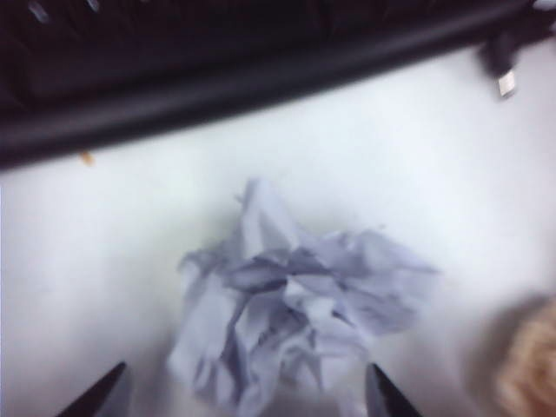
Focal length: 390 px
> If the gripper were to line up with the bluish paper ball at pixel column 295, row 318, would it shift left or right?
Looks like right.
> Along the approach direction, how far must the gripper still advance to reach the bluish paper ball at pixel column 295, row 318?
Looks like 0.02 metres.
